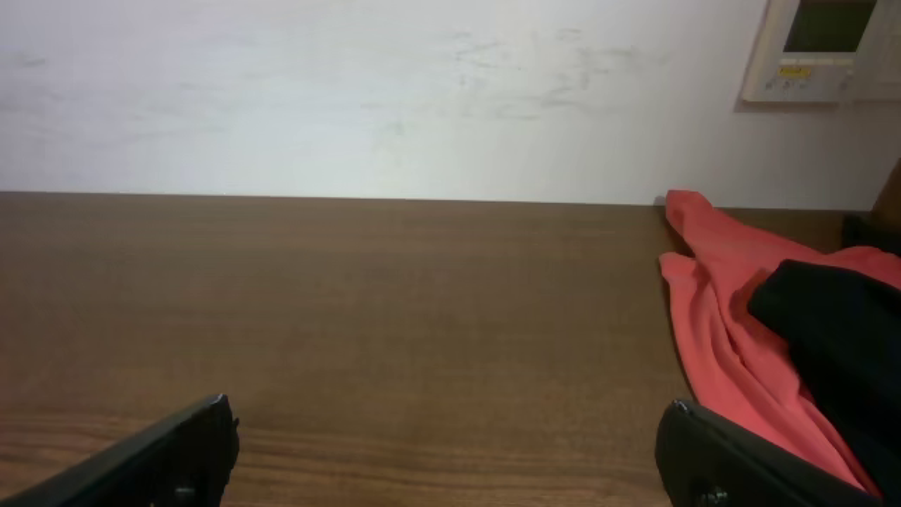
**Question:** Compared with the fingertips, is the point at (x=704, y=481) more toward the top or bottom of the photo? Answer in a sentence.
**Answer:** The point at (x=704, y=481) is closer to the bottom edge than the fingertips.

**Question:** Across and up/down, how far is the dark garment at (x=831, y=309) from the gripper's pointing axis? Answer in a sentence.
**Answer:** It's 28.4 cm to the right and 10.6 cm down in the gripper's frame.

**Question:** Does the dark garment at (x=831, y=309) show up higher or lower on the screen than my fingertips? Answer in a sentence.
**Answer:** The dark garment at (x=831, y=309) is higher in the frame.

